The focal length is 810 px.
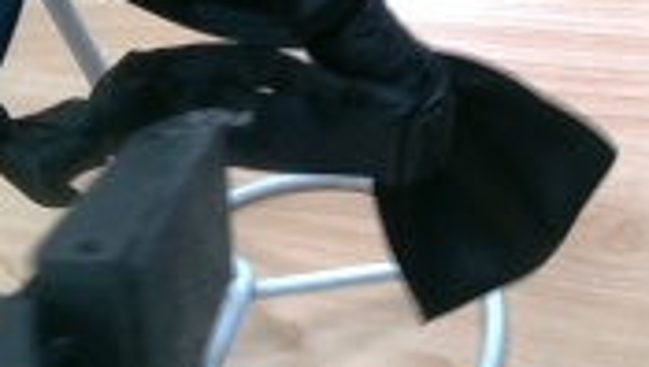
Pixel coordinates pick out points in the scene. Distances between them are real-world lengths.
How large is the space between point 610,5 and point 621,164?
96mm

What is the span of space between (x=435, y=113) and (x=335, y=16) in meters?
0.022

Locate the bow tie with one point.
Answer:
[357,79]

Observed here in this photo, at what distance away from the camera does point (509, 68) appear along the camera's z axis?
315mm

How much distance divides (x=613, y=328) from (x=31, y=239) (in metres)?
0.216

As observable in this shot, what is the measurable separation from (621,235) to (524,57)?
0.099 meters

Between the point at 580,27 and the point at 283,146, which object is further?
the point at 580,27

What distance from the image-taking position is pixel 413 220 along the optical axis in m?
0.148

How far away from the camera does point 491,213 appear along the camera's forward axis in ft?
0.482

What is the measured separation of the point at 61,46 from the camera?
42.4 cm

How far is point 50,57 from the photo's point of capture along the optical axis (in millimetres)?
419

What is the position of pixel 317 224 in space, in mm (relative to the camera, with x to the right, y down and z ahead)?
(-2, 14, 283)

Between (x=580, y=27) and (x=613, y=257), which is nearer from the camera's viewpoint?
(x=613, y=257)

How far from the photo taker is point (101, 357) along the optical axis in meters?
0.072

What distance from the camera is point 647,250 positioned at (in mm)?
238

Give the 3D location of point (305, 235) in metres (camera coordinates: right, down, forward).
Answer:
(-0.005, 0.017, 0.282)

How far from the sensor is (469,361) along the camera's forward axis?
230 millimetres

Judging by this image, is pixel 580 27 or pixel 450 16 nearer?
pixel 580 27
